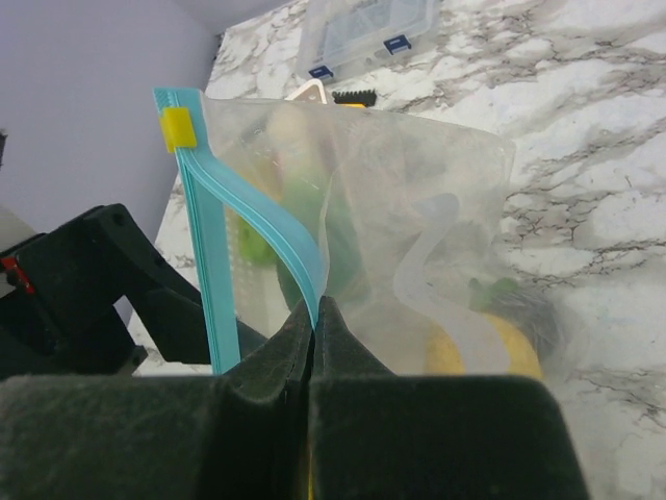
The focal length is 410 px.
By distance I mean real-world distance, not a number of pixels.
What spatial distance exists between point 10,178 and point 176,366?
38.7 centimetres

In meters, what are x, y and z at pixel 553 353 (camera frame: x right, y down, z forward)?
(0.179, 0.083, 0.334)

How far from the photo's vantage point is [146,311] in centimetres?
23.1

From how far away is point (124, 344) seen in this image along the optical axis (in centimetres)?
23.9

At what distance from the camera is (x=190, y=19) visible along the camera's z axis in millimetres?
829

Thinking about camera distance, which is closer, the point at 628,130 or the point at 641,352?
the point at 641,352

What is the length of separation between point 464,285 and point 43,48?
73.2cm

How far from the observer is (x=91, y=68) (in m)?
0.695

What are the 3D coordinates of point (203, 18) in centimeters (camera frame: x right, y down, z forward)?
(-27.2, -48.1, 83.2)

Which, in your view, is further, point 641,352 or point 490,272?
point 490,272

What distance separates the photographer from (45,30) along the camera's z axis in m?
0.641

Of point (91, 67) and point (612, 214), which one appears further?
point (91, 67)

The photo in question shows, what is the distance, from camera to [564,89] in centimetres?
38.9

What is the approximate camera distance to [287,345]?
97mm

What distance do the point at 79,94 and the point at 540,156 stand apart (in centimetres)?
72.0

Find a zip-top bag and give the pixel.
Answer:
(437,188)

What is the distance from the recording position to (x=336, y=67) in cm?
55.1

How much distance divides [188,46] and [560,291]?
82.7 cm
